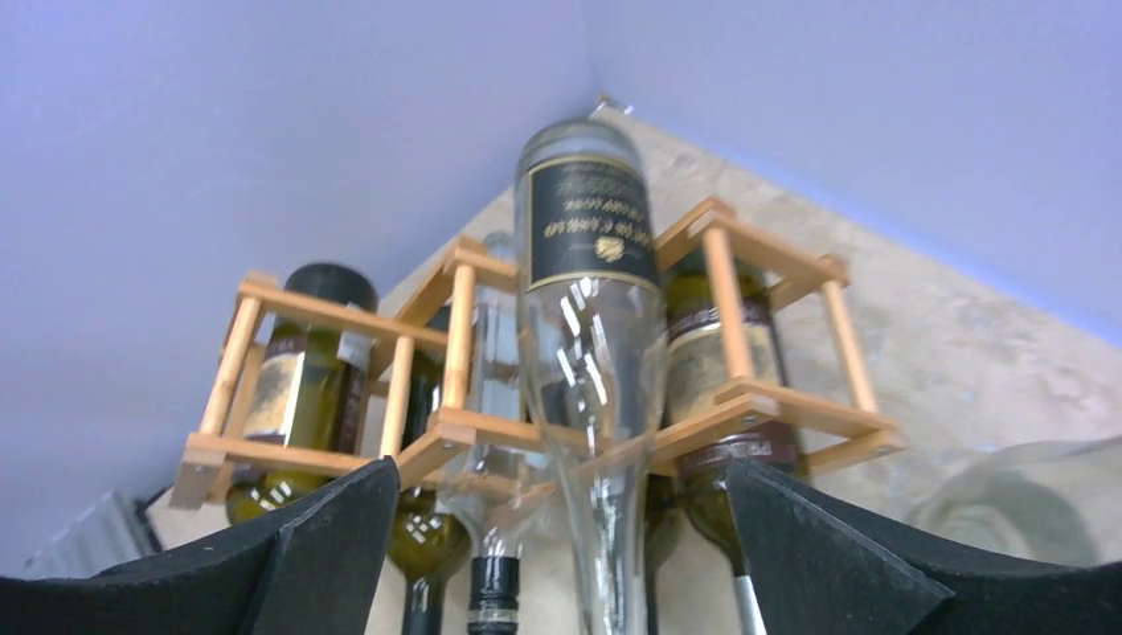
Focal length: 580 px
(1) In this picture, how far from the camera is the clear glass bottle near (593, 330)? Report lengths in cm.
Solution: 29 cm
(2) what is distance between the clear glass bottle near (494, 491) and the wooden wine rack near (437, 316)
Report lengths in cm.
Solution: 14 cm
